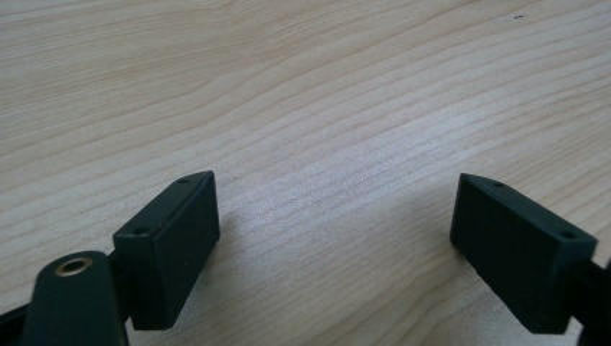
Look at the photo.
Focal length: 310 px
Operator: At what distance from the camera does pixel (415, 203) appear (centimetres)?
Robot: Approximately 11 cm.
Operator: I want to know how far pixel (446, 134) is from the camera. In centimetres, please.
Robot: Approximately 13 cm.
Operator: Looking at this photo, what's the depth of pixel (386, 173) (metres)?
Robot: About 0.12 m.
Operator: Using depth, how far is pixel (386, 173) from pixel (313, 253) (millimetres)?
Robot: It comes to 41 mm.
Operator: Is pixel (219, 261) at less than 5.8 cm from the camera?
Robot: no
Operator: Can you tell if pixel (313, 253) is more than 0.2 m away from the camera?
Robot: no
